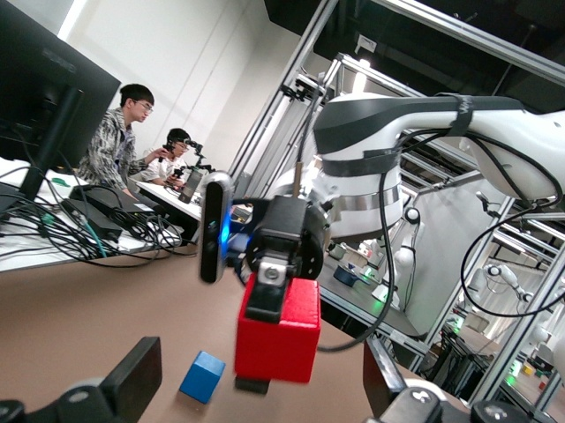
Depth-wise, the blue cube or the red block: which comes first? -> The red block sits closer.
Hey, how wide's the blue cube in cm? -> I'd estimate 4.7 cm.
